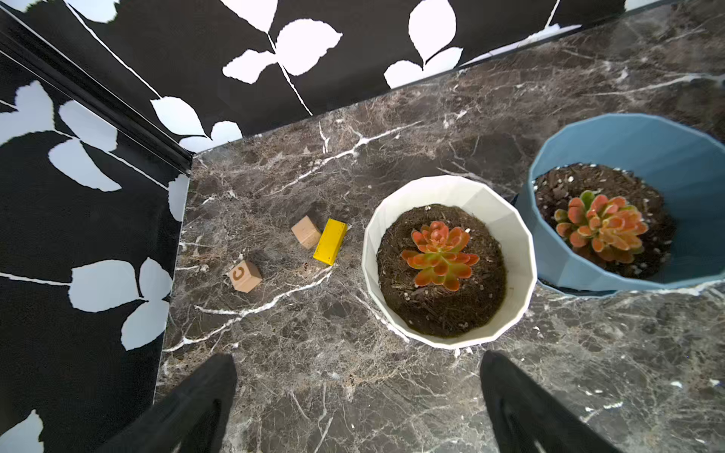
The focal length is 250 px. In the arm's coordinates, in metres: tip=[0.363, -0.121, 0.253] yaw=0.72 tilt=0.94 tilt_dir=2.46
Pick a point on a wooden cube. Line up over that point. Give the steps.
Wooden cube: pixel (243, 276)
Going straight down, the gripper lands at: (402, 354)
Error right in the image ≈ -0.211 m
Error up in the image ≈ 0.093 m
Image right, in the arm's axes = (cos(yaw), sin(yaw)) = (cos(0.72), sin(0.72)) = (0.752, 0.659)
Image up, in the arm's axes = (-sin(yaw), cos(yaw)) = (-0.659, 0.752)
Move = error right × image right + error up × image up = -0.211 × (0.752, 0.659) + 0.093 × (-0.659, 0.752) = (-0.220, -0.069) m
Target = tip + move = (0.363, -0.121) + (-0.220, -0.069) = (0.143, -0.190) m
Distance to move = √((-0.220)² + (-0.069)²) = 0.231 m
Lined up before moving (within 0.02 m)? 0.231 ≥ 0.02, so no
